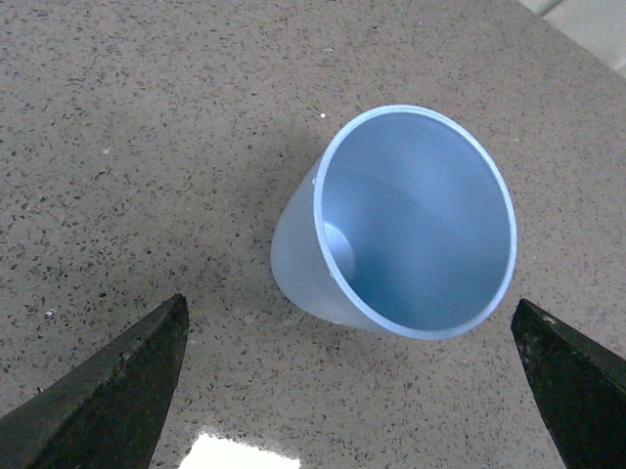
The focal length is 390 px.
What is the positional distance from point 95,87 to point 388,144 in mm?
156

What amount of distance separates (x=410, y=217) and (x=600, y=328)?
8.80 inches

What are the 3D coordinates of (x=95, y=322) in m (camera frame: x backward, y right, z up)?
(-0.175, -0.098, -0.037)

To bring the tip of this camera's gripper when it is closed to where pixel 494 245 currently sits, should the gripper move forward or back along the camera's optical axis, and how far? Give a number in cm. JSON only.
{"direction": "forward", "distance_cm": 3.8}

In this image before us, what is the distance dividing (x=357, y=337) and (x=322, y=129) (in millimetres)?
127

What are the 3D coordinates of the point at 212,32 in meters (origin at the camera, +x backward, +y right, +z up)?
(-0.230, -0.059, 0.124)

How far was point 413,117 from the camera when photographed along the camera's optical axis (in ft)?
0.429

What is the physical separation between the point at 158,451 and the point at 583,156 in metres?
0.382

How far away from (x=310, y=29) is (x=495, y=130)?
159 millimetres

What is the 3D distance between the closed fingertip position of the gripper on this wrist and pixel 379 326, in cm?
1.5

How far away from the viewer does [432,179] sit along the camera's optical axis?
0.519ft

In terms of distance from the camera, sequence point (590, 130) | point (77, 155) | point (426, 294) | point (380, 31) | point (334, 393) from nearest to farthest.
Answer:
1. point (426, 294)
2. point (77, 155)
3. point (334, 393)
4. point (380, 31)
5. point (590, 130)

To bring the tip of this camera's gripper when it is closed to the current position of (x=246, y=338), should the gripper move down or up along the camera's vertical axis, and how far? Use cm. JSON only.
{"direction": "down", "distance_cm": 3.1}

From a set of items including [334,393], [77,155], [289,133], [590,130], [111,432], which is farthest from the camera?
[590,130]

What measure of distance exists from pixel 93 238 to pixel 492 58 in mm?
324

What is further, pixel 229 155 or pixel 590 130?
pixel 590 130

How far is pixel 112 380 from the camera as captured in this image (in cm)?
6.8

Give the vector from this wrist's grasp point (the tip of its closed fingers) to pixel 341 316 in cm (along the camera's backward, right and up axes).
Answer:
(-2.7, -0.1, -0.6)

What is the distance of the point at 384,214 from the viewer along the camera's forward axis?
0.189 metres

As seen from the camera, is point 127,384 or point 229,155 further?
point 229,155

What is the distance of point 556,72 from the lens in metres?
0.348

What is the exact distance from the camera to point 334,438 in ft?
0.666

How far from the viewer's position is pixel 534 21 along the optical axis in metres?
0.354

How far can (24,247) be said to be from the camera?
0.562ft

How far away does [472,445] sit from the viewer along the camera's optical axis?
0.762ft

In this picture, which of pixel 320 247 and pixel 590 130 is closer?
pixel 320 247

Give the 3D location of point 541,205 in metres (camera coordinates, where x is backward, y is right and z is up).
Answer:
(-0.300, 0.178, 0.027)
